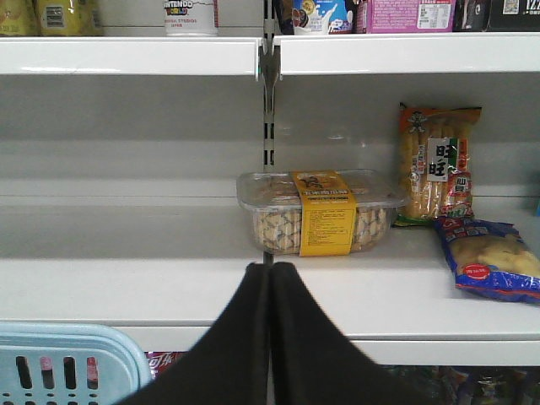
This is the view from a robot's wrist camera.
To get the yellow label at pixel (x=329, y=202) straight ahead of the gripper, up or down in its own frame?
Move down.
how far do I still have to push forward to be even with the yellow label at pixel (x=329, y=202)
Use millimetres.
Still 406 millimetres.
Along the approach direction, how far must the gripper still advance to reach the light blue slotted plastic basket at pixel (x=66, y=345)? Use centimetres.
Around 14.7 centimetres to go.
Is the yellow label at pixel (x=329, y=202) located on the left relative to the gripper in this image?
no
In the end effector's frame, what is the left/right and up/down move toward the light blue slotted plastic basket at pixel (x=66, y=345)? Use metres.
It's 0.147 metres left and 0.147 metres down.
